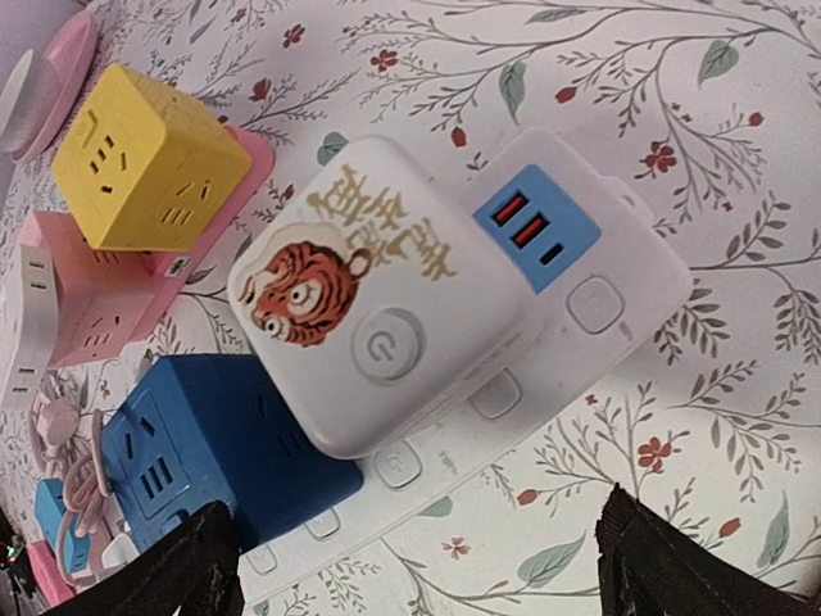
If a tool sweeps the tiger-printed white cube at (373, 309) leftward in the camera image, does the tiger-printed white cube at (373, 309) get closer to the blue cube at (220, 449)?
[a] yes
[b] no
[a] yes
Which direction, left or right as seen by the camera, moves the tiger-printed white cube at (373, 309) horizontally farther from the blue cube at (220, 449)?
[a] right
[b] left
[a] right
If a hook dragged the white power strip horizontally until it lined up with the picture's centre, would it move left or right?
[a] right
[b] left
[b] left
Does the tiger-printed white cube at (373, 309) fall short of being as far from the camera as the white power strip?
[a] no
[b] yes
[b] yes
